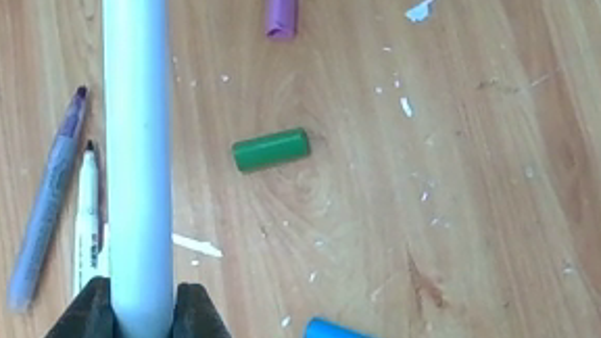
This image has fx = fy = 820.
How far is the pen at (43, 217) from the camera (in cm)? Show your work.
Actual size ≈ 10.5 cm
Opposite edges: (15, 310), (84, 87)
Apparent size = √((84 − 15)² + (310 − 87)²) = 233 px
Distance = focal length × actual size / apparent size = 820 × 10.5 / 233 = 37.0 cm
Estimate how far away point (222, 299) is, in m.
0.340
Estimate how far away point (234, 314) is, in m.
0.337
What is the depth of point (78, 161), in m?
0.372
